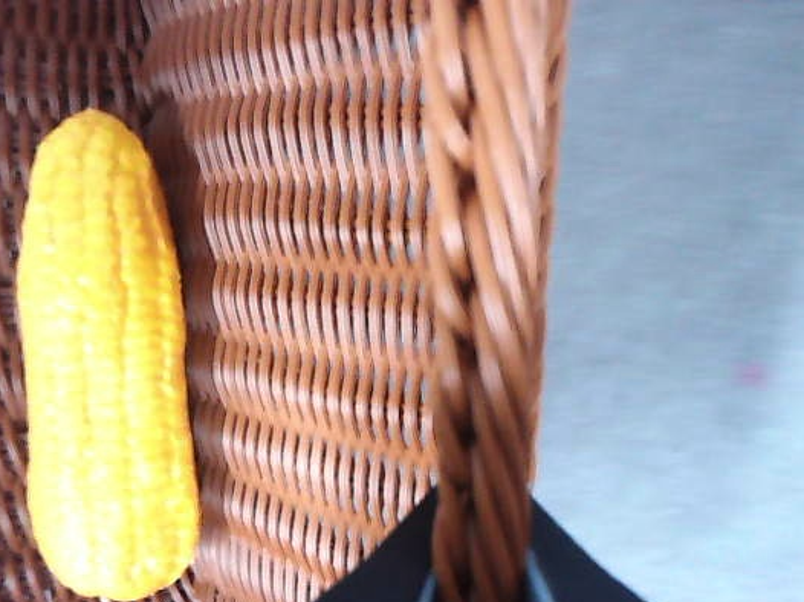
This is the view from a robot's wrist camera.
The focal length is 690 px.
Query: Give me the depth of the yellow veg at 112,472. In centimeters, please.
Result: It's 19.7 cm away.
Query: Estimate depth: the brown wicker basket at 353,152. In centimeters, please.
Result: 17.2 cm or so.
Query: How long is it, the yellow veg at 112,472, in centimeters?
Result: I'd say 14.4 cm.
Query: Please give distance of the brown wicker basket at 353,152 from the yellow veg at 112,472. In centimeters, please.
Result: About 11.4 cm apart.
